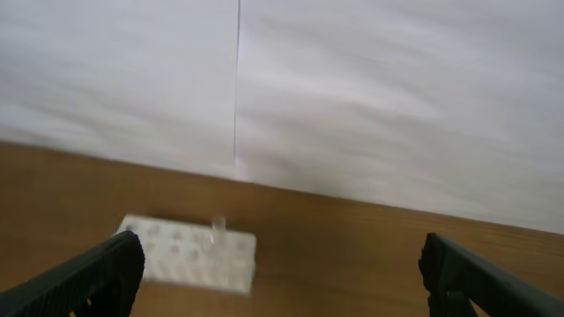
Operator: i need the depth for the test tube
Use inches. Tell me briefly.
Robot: The distance from the camera to the test tube is 15.3 in.
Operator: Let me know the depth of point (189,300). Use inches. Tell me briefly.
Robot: In camera coordinates, point (189,300) has a depth of 16.1 in.
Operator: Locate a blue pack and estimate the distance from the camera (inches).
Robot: I can't see the blue pack here.
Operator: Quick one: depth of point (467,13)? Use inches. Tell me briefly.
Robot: The z-distance from the camera to point (467,13) is 11.4 in.
